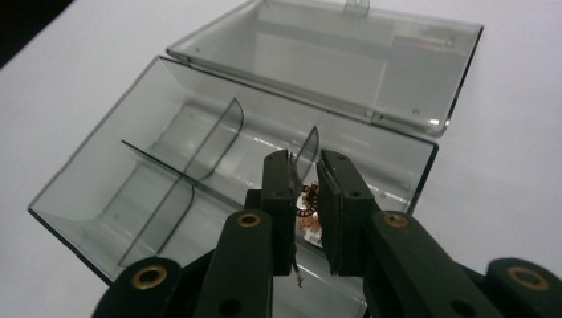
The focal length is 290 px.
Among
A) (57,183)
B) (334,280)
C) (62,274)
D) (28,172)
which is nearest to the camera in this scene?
(334,280)

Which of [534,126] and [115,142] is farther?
[115,142]

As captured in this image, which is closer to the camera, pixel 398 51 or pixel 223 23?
pixel 398 51

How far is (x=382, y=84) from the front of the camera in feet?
0.647

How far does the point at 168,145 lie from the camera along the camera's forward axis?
214 millimetres

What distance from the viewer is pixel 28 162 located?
9.80 inches

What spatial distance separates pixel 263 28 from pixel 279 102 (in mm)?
117

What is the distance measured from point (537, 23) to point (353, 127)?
0.490 feet

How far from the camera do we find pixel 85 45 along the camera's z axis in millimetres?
313

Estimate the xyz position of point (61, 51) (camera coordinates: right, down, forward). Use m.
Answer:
(-0.244, -0.120, 0.319)

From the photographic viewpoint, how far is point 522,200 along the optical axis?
0.477 ft

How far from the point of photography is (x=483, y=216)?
146 millimetres

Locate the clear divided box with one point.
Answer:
[165,164]

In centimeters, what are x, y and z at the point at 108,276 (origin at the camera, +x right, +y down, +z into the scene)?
(-8.2, 5.6, 13.6)

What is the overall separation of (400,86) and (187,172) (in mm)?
150

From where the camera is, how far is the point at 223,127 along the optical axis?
0.191 m

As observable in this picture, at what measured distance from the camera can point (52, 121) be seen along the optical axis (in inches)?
10.53

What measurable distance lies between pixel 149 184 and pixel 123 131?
0.040 metres
